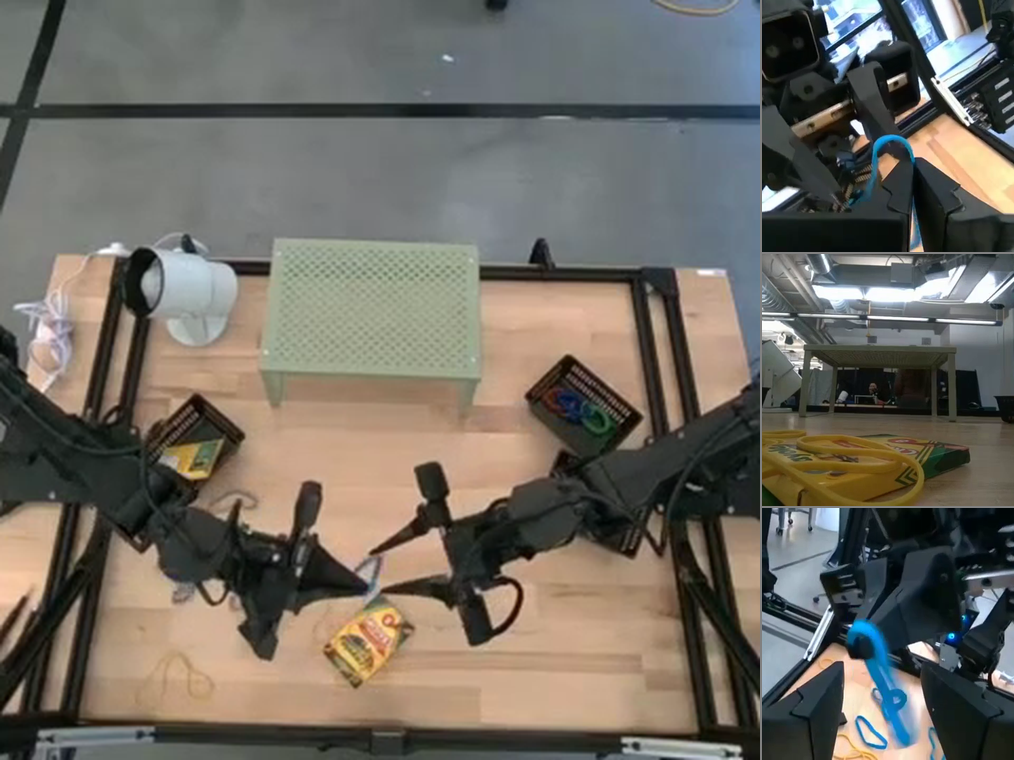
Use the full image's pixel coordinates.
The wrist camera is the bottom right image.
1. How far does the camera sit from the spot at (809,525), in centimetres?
518.6 cm
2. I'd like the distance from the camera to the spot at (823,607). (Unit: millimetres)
2470 mm
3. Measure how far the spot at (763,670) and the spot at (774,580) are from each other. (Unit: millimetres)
1107 mm
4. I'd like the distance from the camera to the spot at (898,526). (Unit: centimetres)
17.3 cm
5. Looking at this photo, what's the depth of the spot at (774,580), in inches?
24.3 in
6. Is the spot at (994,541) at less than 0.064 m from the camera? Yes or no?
no
